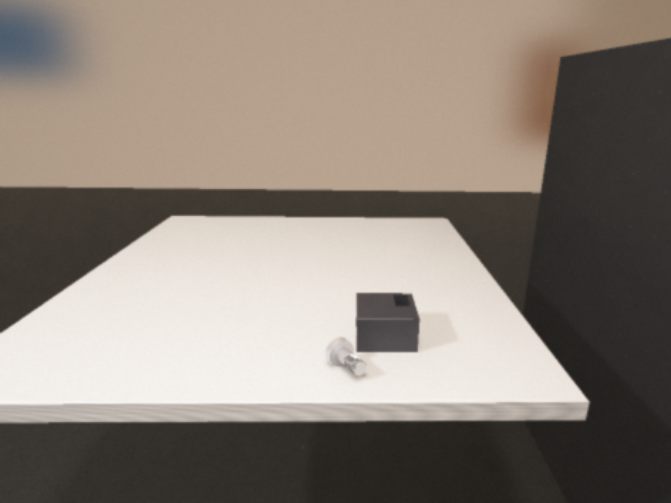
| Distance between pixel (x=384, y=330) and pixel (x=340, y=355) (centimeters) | 7.8 |
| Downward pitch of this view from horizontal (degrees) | 18 |
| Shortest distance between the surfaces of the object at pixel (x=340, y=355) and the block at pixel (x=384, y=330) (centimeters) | 1.9 |
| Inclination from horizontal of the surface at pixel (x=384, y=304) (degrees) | 0 |
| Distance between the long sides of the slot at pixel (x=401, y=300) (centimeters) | 2.2 |
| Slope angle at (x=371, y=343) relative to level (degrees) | 90 |
